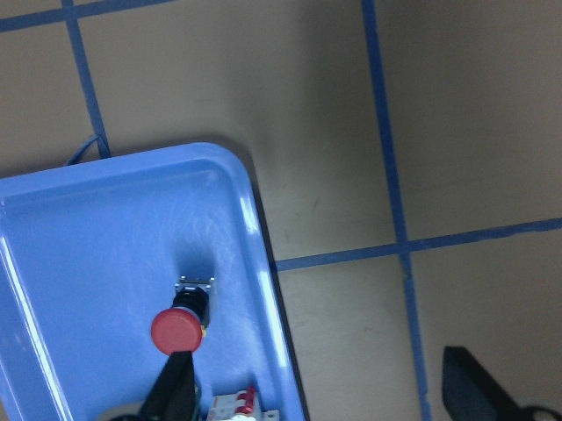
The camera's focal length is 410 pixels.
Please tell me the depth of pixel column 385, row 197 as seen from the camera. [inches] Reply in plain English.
The range from the camera to pixel column 385, row 197 is 12.3 in.

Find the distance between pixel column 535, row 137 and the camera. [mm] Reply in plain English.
The camera sees pixel column 535, row 137 at a depth of 303 mm.

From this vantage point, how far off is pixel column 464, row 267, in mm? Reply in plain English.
Pixel column 464, row 267 has a depth from the camera of 323 mm.

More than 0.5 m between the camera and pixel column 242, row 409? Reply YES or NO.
NO

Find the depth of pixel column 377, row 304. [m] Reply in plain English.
The depth of pixel column 377, row 304 is 0.329 m.

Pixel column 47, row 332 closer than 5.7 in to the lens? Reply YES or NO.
NO

